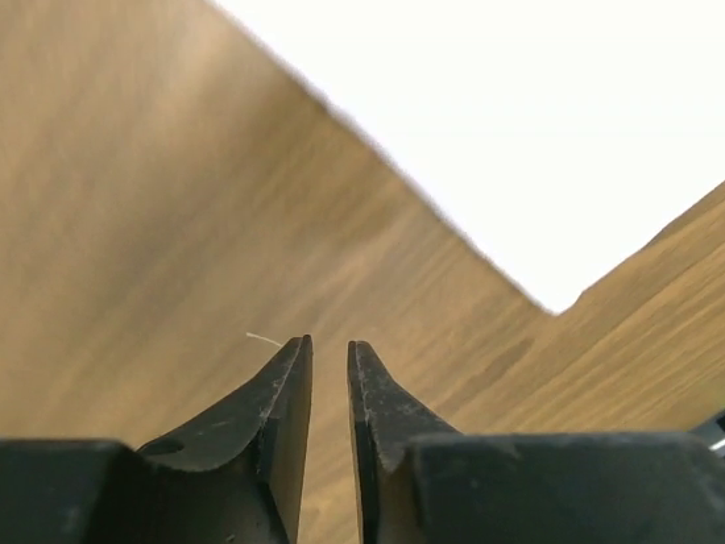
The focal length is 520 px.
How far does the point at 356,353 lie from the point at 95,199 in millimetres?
103

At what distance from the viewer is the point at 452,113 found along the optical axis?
0.521ft

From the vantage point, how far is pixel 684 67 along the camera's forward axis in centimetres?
15.7

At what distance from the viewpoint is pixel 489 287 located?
0.629ft

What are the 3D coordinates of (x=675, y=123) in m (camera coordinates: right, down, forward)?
(0.098, -0.047, 0.165)

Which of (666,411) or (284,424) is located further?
(666,411)

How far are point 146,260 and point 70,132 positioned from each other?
47 mm

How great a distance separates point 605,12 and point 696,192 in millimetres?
71

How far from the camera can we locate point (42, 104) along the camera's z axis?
15.0 centimetres

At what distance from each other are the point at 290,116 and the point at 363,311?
0.07 meters

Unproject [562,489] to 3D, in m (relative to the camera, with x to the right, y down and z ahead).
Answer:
(0.012, 0.013, 0.032)

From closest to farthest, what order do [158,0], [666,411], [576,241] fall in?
[158,0]
[576,241]
[666,411]

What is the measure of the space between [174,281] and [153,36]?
0.08 meters

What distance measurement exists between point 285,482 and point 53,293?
136 mm

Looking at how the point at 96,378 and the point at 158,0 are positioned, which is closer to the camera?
the point at 158,0

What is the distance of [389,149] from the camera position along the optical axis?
16.3 cm

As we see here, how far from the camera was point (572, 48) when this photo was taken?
152mm

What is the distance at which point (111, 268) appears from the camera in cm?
17.8

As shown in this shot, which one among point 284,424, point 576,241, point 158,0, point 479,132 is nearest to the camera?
point 284,424

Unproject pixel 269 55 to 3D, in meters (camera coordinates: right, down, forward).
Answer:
(-0.026, -0.061, 0.148)

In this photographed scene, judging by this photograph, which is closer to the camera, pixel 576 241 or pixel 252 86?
pixel 252 86

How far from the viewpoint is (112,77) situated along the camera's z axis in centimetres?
14.8

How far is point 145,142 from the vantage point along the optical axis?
0.16 meters
